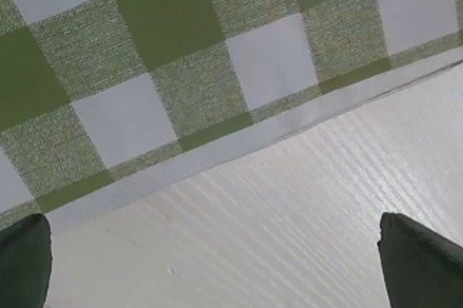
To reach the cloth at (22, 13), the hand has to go left.
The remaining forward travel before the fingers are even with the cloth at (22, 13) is 4 cm.
